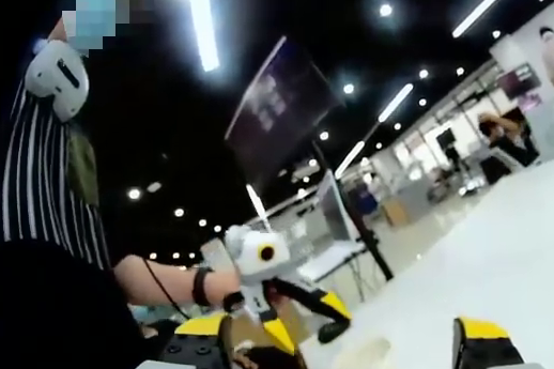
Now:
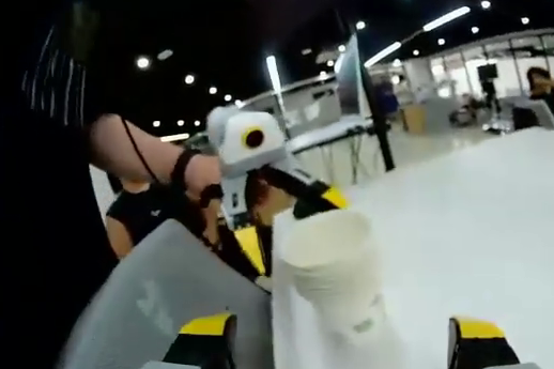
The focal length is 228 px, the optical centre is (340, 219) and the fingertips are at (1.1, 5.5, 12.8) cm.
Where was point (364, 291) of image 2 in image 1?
out of view
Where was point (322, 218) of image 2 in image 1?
[347, 345]
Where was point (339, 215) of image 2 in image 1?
[361, 342]
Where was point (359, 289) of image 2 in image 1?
out of view
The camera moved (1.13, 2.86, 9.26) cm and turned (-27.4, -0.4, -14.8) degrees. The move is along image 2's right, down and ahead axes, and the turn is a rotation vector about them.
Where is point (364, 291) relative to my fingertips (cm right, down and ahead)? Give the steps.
Match in image 1: out of view, so can't triangulate
Depth by eye ~ 15.4 cm
Right of the camera ~ 1.7 cm
Down from the camera ~ 5.1 cm
Offset = (right, down, depth) - fingertips = (1.7, 5.1, 15.4) - (1.1, 5.5, 12.8) = (0.6, -0.4, 2.6) cm
Would the fingertips close on that exact spot? no
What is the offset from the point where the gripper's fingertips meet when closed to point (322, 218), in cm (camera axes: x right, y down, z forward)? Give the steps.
Match in image 1: (347, 345)
Lens distortion: too large to triangulate
Depth by eye ~ 18.3 cm
Right of the camera = (x - centre x) * depth / focal length = (322 - 340) * 18.3 / 228 = -1.4 cm
Down from the camera = (y - centre y) * depth / focal length = (218 - 219) * 18.3 / 228 = -0.1 cm
Offset = (right, down, depth) - fingertips = (-1.4, -0.1, 18.3) - (1.1, 5.5, 12.8) = (-2.5, -5.6, 5.5) cm
Would the fingertips close on that exact spot? no
